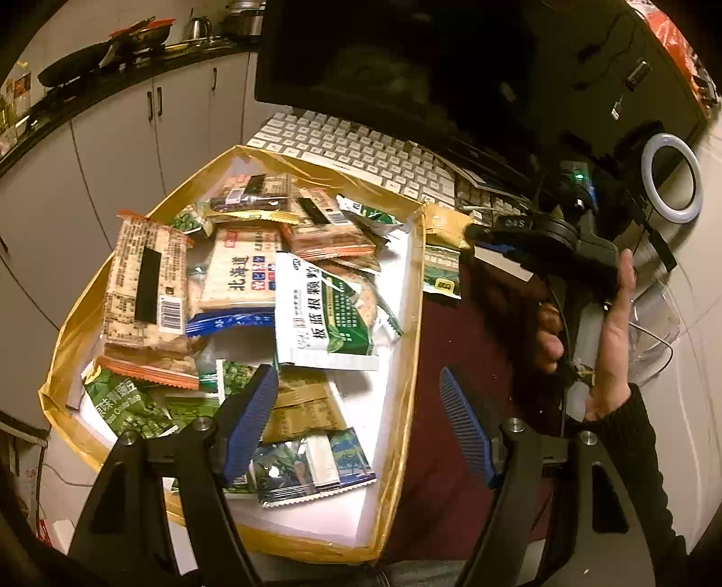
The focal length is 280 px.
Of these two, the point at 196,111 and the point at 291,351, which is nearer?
the point at 291,351

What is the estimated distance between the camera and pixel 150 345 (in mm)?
116

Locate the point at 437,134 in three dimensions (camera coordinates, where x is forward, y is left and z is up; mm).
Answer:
(345, -117, 241)

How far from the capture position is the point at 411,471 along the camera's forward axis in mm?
161

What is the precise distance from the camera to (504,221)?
20.1cm

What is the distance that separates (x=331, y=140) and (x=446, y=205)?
0.561 ft

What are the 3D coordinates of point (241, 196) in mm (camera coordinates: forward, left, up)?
(192, 91, 80)

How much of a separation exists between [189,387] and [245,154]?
0.821ft

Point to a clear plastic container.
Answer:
(654, 325)

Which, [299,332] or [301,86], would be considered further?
[301,86]

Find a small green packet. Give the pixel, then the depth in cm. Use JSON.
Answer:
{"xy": [442, 271], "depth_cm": 25.9}

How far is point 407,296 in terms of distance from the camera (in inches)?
8.97

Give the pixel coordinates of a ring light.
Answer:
(672, 179)

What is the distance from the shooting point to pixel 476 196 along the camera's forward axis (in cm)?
35.3

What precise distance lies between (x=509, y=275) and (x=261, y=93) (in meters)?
0.443

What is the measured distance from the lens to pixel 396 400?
6.64 inches

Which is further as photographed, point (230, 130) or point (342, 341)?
point (230, 130)

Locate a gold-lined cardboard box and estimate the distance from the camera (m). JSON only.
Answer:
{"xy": [406, 361], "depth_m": 0.178}

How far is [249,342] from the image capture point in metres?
0.180

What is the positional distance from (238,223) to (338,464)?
0.199 meters

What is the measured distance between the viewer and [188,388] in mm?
132

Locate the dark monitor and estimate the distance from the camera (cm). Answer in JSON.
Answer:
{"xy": [406, 68], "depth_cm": 26.5}
